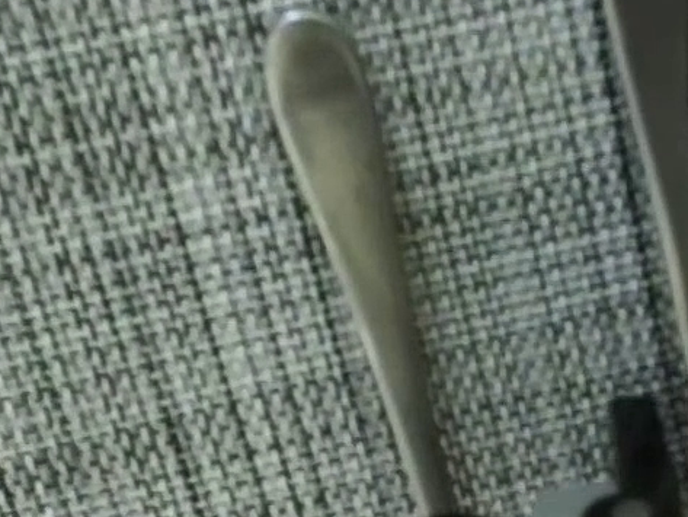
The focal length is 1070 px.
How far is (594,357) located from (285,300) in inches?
1.84

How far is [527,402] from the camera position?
0.160 m

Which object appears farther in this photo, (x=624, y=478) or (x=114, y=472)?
(x=114, y=472)

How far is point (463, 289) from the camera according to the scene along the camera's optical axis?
15.7 centimetres

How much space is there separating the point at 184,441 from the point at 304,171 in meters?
0.044

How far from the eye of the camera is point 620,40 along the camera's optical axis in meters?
0.150

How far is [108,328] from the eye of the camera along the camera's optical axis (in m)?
0.160

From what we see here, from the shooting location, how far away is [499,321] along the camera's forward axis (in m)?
0.158

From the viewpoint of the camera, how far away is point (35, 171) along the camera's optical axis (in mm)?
157

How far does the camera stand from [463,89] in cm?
15.2

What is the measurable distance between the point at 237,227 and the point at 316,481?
1.56 inches

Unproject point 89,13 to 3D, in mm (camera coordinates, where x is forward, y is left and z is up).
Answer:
(153, 33, 32)

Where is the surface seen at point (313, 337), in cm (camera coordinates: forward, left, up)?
(15.9, 0.4, -1.2)

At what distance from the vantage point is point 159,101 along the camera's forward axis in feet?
0.507

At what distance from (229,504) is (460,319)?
0.045m

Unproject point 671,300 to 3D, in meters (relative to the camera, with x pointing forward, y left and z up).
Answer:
(0.156, -0.049, -0.006)

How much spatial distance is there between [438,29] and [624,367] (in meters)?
0.057

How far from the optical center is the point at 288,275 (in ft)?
0.518

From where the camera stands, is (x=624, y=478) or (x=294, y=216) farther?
(x=294, y=216)

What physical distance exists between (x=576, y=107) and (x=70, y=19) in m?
0.069

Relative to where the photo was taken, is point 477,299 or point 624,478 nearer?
point 624,478
